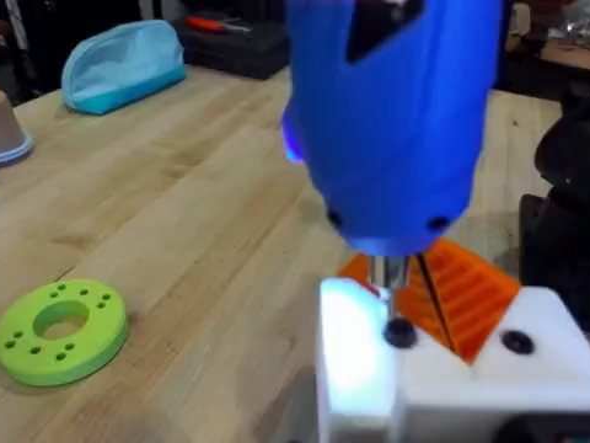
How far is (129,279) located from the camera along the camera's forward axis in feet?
1.285

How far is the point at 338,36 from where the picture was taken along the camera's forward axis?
10.6 centimetres

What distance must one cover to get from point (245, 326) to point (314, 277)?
83mm

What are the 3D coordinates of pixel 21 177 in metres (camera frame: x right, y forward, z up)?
(-0.308, 0.507, 0.049)

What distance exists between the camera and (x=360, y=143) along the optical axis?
11.6cm

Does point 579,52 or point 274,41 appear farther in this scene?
point 579,52

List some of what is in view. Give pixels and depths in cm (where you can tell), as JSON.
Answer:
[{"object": "lime-green ring disc", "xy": [60, 331]}, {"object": "white holder", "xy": [449, 388], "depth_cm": 6.9}, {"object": "dark screw", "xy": [397, 332], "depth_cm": 8.9}]

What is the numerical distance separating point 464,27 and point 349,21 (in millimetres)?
27

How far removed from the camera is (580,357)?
0.085 m

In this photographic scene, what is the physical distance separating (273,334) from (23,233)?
0.876 ft

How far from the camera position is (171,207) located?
0.482 m

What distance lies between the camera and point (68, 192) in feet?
1.612

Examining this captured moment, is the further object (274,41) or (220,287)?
(274,41)

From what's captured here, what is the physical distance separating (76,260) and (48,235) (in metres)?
0.052

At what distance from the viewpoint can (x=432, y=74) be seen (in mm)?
106

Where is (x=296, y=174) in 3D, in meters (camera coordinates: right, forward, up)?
(0.002, 0.555, 0.059)

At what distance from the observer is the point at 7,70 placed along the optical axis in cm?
266.4

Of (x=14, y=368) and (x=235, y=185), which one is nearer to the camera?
(x=14, y=368)
